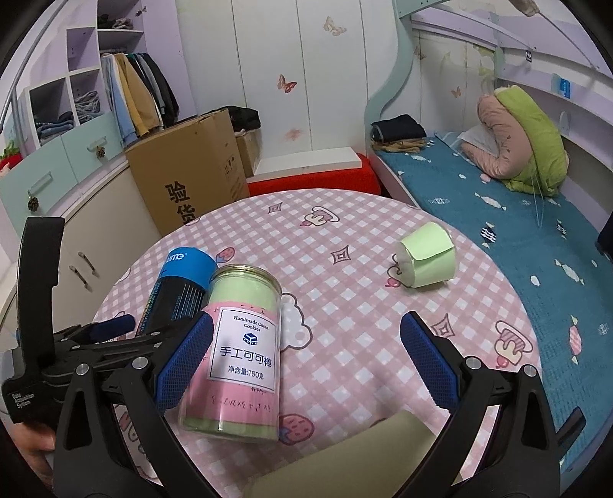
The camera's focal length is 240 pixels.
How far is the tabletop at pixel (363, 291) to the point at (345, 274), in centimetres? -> 3.1
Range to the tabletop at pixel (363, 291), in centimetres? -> 23.4
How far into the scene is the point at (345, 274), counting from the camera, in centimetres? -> 25.5
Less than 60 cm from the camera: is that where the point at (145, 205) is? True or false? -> false
